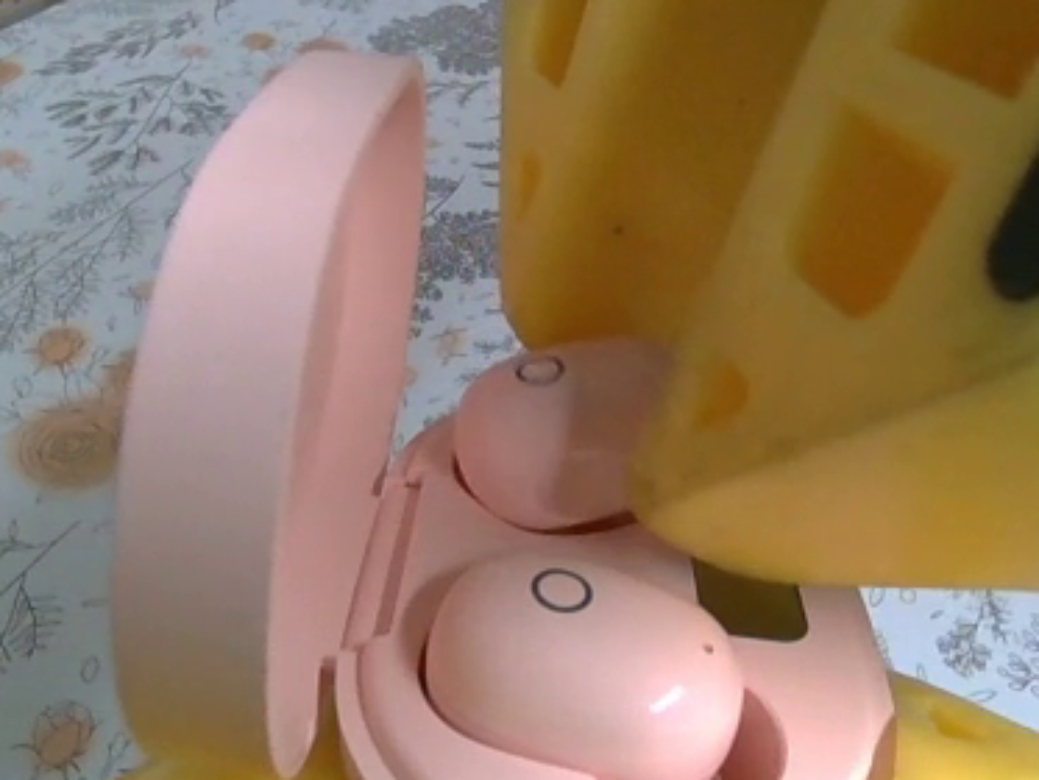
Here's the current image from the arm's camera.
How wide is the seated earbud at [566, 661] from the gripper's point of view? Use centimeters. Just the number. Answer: 1.3
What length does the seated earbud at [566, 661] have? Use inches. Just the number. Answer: 0.8
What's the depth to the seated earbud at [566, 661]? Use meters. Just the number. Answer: 0.068
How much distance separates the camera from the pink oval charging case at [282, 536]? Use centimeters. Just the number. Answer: 5.3
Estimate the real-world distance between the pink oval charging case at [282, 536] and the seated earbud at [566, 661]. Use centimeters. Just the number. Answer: 2.2
